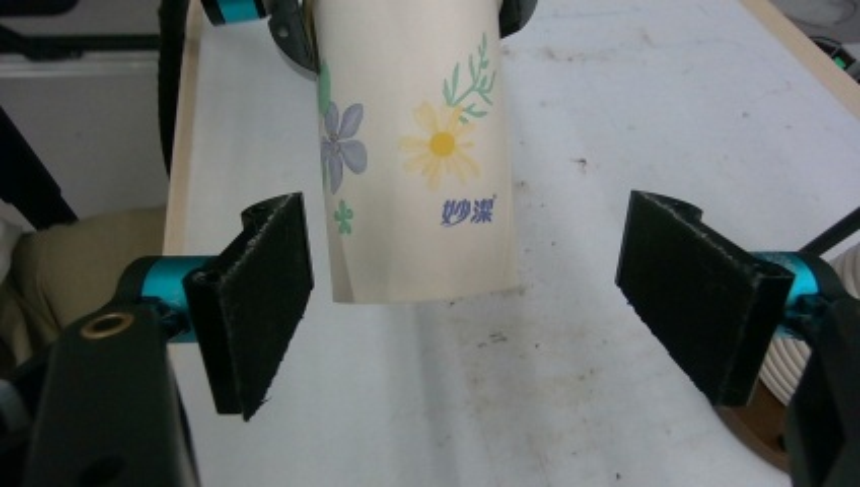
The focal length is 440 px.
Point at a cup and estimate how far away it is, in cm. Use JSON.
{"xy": [416, 153], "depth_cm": 9.4}
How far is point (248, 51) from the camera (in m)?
0.34
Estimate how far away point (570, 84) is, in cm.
34.9
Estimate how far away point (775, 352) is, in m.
0.21
